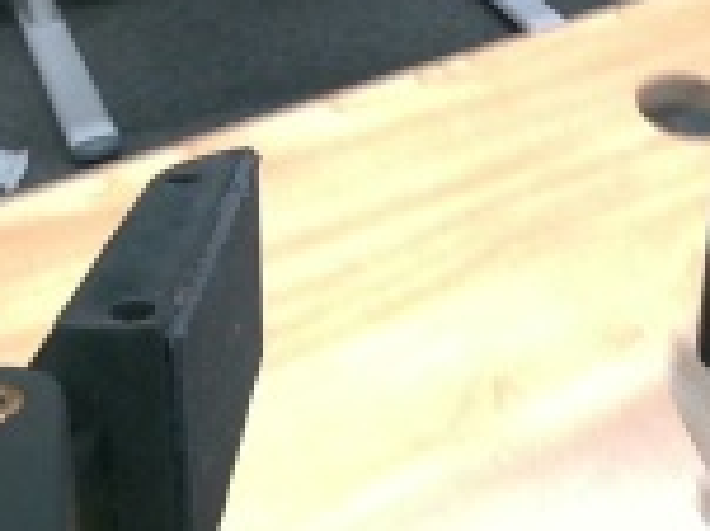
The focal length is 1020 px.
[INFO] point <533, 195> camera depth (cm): 42
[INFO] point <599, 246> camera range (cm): 40
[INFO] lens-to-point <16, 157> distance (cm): 140
